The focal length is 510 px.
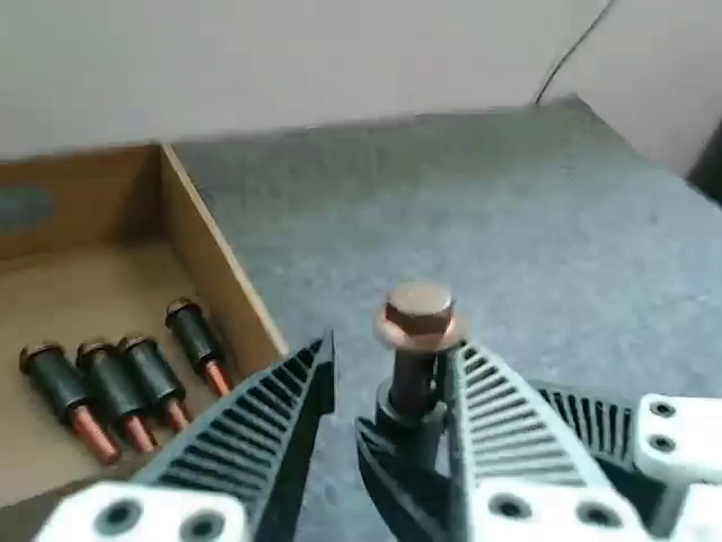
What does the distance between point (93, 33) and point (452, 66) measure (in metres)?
0.343

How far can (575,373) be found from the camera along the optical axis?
0.326 metres

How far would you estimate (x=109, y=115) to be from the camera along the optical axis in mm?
428

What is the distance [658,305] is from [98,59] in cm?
46.7

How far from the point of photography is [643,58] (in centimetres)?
65.5

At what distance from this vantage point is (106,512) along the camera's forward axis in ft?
0.234

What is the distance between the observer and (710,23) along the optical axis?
66.4 cm

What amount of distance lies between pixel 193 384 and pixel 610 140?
500 mm

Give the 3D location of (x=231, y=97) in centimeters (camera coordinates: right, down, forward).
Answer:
(-10.9, -15.2, 46.3)

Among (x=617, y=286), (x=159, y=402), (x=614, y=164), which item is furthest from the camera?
(x=614, y=164)

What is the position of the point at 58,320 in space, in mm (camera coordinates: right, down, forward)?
(-178, 33, 310)

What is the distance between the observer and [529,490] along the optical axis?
0.068 m

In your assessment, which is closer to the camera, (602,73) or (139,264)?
(139,264)

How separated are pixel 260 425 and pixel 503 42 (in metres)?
0.562

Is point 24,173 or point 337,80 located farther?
point 337,80

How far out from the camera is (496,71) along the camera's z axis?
0.575 metres

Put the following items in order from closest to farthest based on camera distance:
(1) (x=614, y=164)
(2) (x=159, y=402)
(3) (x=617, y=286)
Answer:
(2) (x=159, y=402) → (3) (x=617, y=286) → (1) (x=614, y=164)

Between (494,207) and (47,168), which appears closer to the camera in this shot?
(47,168)

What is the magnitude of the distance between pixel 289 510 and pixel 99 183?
11.91 inches

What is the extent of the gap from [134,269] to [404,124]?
0.945 feet

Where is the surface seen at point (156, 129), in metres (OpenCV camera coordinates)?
(-0.173, -0.121, 0.453)

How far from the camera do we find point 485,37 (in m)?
0.539

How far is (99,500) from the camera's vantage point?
0.238 feet
